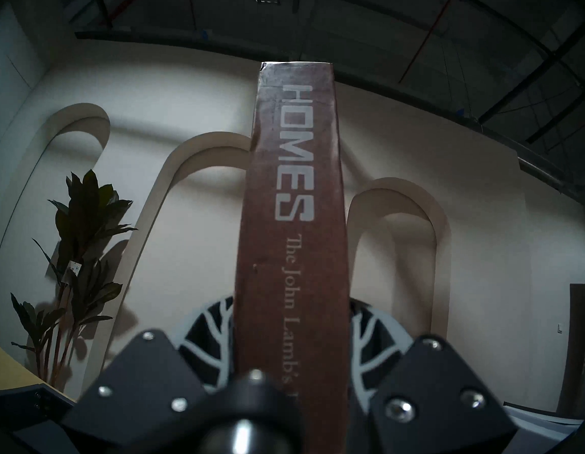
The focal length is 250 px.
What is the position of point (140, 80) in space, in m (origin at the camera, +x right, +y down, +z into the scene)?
(-1.250, -1.200, 1.802)

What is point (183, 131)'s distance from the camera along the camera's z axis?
1.696 meters

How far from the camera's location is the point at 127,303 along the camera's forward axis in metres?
1.483

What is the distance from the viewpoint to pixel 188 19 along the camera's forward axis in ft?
10.859

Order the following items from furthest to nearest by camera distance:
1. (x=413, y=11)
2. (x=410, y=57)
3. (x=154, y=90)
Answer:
(x=410, y=57) → (x=413, y=11) → (x=154, y=90)

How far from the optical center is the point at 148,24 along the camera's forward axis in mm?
3336

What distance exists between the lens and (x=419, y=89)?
12.064ft

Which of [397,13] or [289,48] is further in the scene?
[289,48]

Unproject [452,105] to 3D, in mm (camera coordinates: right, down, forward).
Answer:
(1519, -1153, 2128)

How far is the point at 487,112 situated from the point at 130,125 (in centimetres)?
276.1

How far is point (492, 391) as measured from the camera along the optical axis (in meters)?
1.355

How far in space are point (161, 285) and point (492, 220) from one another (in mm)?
2482

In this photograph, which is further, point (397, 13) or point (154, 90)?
point (397, 13)

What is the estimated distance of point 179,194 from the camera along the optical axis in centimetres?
174.8

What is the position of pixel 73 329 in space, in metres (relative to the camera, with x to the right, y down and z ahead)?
(-1.225, 0.578, 1.162)

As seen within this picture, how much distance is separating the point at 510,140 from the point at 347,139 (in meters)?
1.857

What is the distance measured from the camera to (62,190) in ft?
5.325

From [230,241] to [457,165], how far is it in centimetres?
189.7

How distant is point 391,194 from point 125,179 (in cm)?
195.7

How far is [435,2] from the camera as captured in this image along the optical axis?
7.886 ft

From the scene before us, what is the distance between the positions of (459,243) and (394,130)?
100.4 centimetres

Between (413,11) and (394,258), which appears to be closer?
(394,258)

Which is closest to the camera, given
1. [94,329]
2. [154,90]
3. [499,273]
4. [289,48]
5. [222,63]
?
[94,329]
